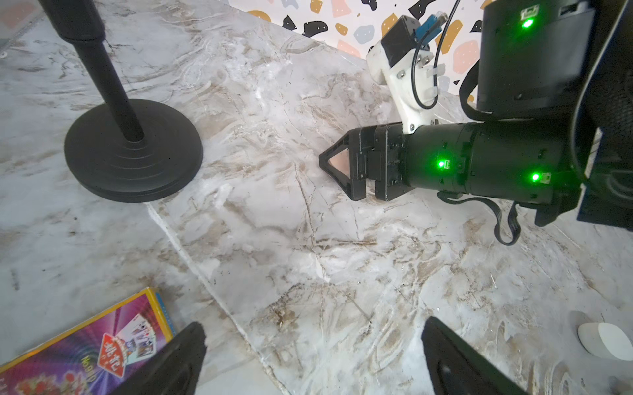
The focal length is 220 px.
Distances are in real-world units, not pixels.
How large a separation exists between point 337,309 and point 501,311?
0.229 meters

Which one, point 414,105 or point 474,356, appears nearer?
point 474,356

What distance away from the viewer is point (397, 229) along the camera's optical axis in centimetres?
29.2

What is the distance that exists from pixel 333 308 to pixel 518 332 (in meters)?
0.251

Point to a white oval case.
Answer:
(602, 340)

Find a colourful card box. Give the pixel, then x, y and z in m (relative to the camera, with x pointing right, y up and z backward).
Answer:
(86, 349), at (-0.152, -0.088, -0.148)

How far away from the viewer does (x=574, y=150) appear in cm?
12.7

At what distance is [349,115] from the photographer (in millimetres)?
364

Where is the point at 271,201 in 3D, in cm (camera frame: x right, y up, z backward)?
(-4.7, 0.7, -25.6)

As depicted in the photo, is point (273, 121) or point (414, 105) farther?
point (273, 121)

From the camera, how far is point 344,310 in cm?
22.8

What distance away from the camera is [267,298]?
212mm

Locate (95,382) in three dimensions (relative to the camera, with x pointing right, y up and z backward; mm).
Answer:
(-142, -106, -143)

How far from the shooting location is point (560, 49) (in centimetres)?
11.5

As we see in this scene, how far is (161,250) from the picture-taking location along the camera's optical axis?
0.664 ft

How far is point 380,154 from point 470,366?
0.543 feet

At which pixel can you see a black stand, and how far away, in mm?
(134,150), 215 mm

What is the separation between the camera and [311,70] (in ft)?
1.263

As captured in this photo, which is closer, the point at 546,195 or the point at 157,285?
the point at 546,195

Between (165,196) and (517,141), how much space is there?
0.296m
